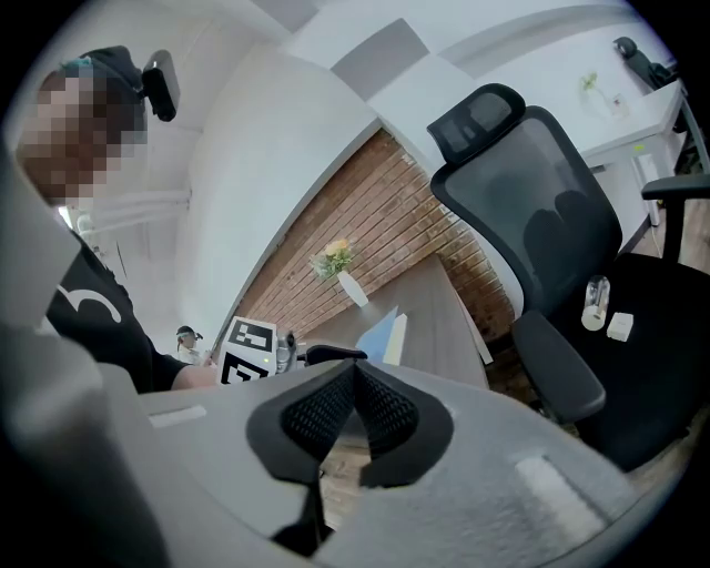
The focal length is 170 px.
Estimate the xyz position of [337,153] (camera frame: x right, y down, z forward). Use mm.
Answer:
(-80, -601, 697)

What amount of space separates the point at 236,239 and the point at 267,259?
11.97 inches

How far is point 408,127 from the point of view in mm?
503

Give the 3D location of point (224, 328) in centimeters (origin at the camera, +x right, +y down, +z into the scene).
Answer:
(-177.9, 68.7, 192.3)

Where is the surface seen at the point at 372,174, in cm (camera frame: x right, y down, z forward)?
(9.2, -54.0, 78.9)

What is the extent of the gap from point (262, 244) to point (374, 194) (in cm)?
80.6

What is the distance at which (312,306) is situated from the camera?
123.0 centimetres

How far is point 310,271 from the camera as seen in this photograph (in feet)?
3.728

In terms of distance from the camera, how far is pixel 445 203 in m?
0.431

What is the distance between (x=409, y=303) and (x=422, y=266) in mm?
315

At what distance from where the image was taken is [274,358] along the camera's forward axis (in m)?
0.163

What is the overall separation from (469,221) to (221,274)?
1.940m

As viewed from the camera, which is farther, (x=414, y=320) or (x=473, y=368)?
(x=414, y=320)

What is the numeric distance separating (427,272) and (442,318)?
34.0cm

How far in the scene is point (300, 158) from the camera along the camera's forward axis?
0.771 meters

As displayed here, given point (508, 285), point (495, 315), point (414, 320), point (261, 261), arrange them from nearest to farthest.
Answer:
point (414, 320)
point (508, 285)
point (495, 315)
point (261, 261)

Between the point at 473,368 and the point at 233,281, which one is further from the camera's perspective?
the point at 233,281

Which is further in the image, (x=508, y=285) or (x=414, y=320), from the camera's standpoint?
(x=508, y=285)

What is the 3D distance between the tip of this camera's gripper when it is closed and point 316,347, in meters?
0.159

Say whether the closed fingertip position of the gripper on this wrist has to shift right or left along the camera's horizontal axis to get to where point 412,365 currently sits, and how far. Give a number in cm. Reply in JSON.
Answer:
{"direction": "right", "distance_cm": 9.3}

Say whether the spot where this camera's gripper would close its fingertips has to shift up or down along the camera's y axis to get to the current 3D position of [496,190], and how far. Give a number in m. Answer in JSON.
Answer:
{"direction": "up", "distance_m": 0.299}

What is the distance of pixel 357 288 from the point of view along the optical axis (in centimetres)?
84.6

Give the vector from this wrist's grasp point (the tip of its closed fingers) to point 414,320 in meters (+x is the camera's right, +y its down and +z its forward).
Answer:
(0.140, 0.038, 0.249)

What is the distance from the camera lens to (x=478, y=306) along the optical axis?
30.62 inches

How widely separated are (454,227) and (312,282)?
92.7 cm

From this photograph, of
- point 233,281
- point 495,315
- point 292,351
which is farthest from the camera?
point 233,281

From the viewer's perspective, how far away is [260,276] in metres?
1.360
